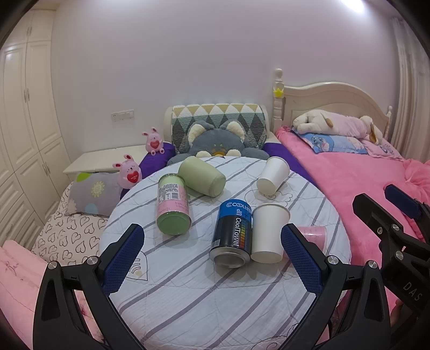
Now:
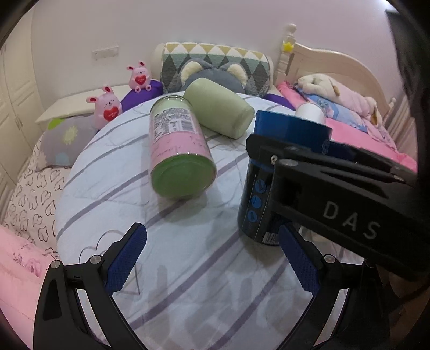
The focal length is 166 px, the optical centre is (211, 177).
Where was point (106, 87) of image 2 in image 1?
[127, 155]
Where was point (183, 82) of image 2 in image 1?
[190, 144]
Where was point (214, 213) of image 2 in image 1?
[192, 242]
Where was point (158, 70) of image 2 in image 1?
[169, 133]
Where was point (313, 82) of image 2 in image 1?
[307, 120]
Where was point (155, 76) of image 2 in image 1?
[167, 139]
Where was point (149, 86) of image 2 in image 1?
[162, 150]
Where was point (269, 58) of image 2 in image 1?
[263, 108]
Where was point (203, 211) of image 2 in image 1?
[186, 241]
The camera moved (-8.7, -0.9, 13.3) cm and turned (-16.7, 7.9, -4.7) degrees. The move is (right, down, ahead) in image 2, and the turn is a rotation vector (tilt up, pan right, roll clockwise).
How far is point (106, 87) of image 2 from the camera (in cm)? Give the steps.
Same point in image 1: (127, 155)
Lens distortion: too large to triangulate
Depth ≈ 39.4 cm
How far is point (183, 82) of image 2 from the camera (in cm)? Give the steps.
Same point in image 1: (190, 144)
Lens distortion: too large to triangulate
Depth ≈ 76.9 cm
